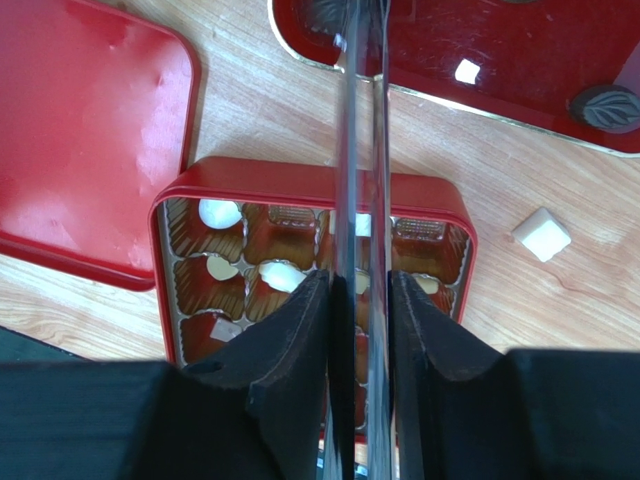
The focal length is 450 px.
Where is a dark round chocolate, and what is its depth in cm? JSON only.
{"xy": [605, 107], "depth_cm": 24.6}
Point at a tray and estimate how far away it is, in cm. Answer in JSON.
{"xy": [504, 45], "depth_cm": 24.9}
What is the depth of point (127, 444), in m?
0.031
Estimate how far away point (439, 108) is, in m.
0.268
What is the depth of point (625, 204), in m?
0.290
